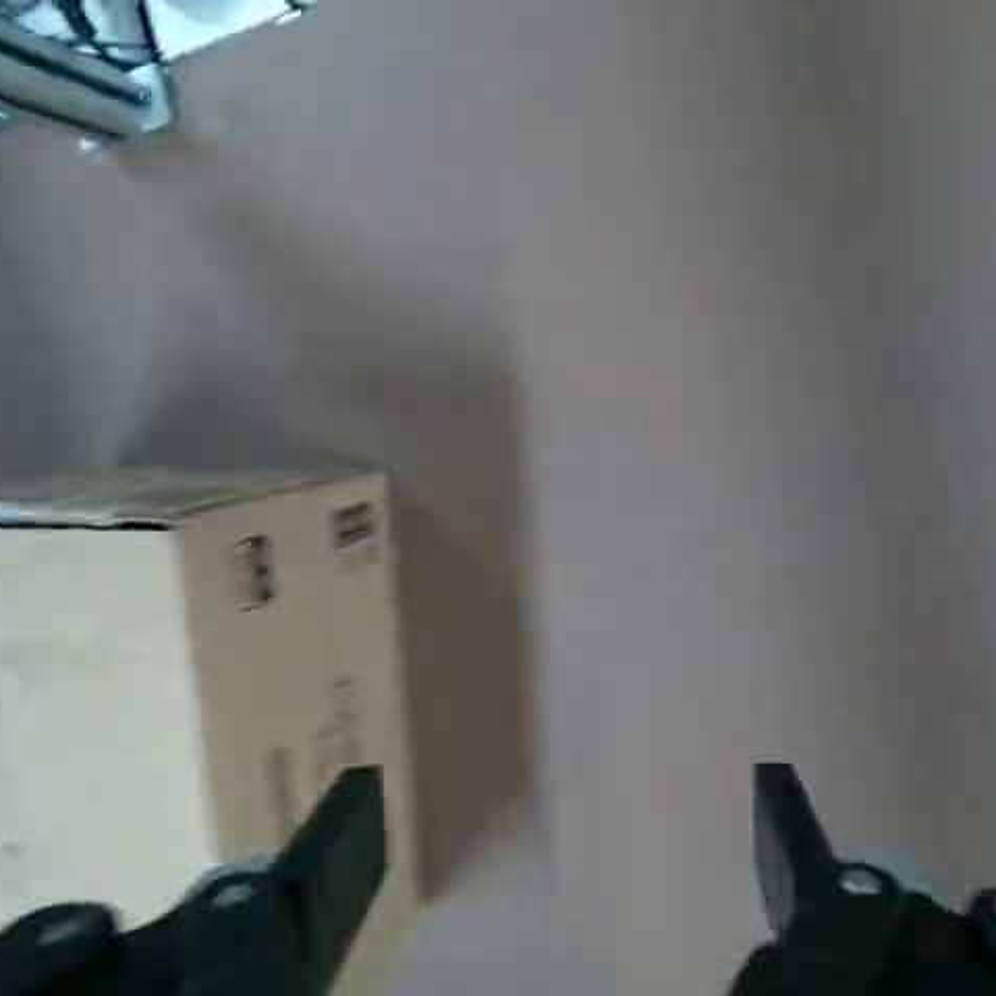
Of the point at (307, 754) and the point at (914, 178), the point at (307, 754) is higher.
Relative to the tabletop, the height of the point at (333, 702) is 3 inches.
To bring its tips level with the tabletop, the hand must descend 14 inches.
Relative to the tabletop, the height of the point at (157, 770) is 8 inches.
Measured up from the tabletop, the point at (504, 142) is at 0 inches.
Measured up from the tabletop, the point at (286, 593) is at 5 inches.
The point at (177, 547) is 8 inches above the tabletop.
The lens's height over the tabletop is 20 inches.
